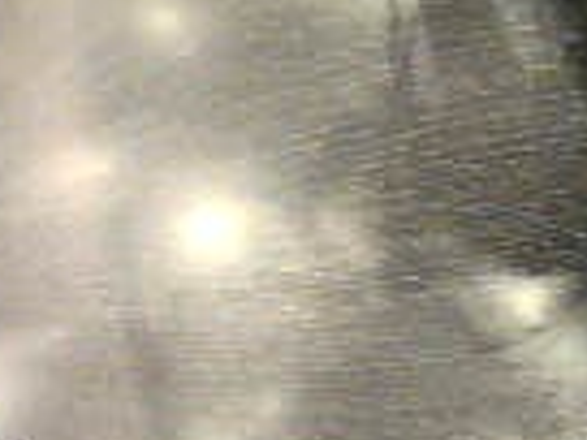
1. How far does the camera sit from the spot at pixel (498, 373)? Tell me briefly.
That's 3.1in.
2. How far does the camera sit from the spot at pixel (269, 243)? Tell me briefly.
Around 3.6in.
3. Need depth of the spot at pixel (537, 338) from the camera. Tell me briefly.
2.9in from the camera.
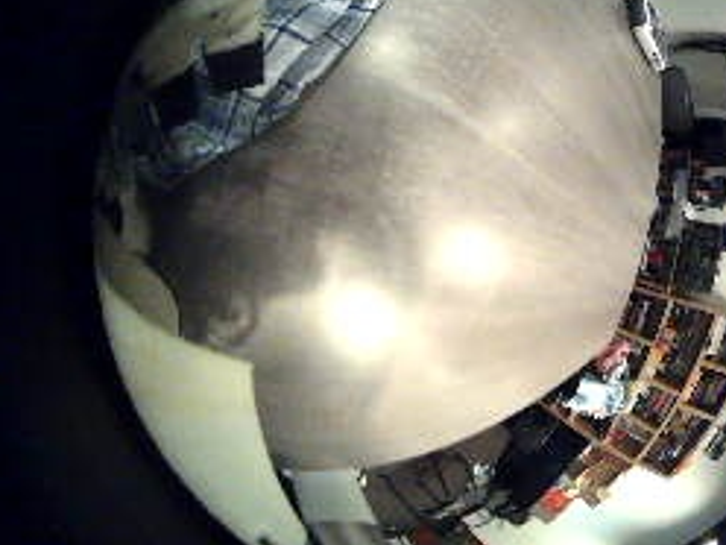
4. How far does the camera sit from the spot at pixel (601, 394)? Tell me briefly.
That's 24.3in.
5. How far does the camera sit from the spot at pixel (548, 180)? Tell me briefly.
Around 5.0in.
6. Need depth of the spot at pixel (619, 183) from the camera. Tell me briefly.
5.3in from the camera.
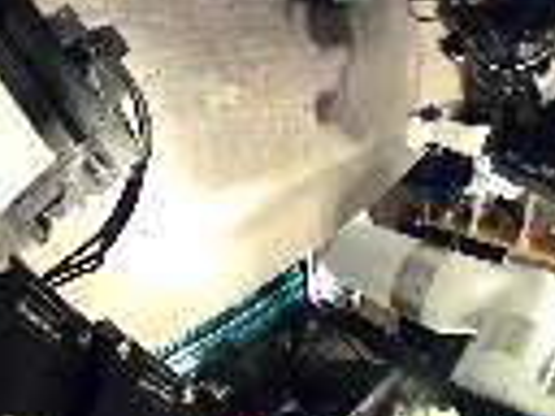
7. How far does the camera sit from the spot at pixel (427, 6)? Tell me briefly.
That's 14.5in.
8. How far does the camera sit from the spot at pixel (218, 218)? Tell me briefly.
Around 9.3in.
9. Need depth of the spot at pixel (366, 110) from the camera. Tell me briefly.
12.7in from the camera.
